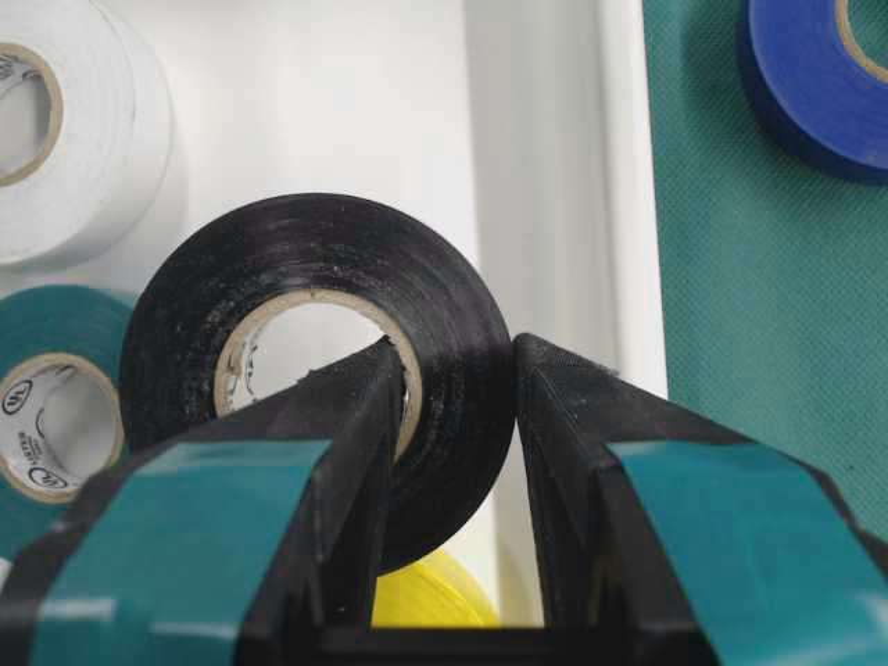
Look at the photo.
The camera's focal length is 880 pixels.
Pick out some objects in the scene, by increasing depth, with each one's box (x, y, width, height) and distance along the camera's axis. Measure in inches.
1. blue tape roll: [738, 0, 150, 183]; 7.9 in
2. yellow tape roll: [373, 551, 127, 78]; 8.0 in
3. white tape roll: [0, 0, 171, 268]; 8.4 in
4. blue tape roll: [0, 286, 135, 275]; 8.5 in
5. white plastic tray: [0, 0, 666, 623]; 8.8 in

